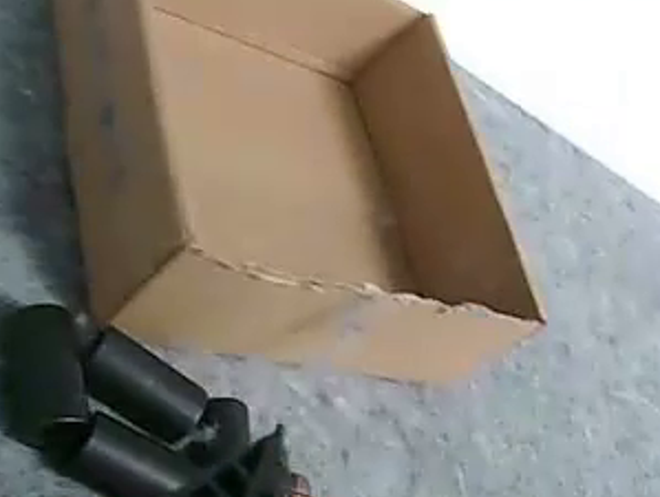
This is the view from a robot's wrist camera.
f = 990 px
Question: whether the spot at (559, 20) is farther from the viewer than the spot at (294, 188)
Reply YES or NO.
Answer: YES.

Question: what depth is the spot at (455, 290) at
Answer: 38.1 cm.

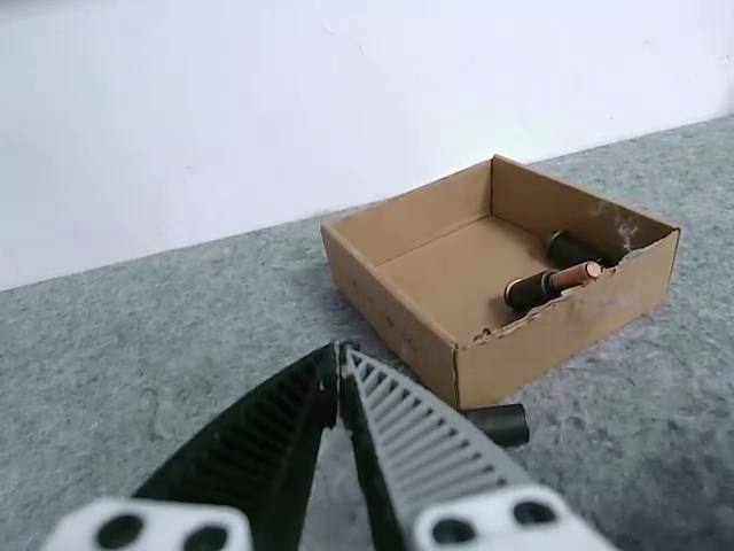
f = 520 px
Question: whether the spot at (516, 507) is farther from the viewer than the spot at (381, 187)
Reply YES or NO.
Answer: NO.

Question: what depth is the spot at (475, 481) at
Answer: 8.1 cm.

